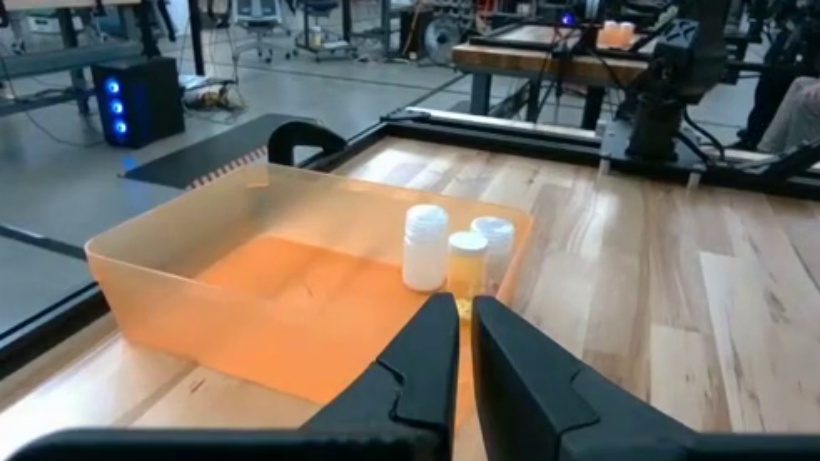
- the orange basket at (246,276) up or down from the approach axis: Down.
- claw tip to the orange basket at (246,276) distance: 361 mm.
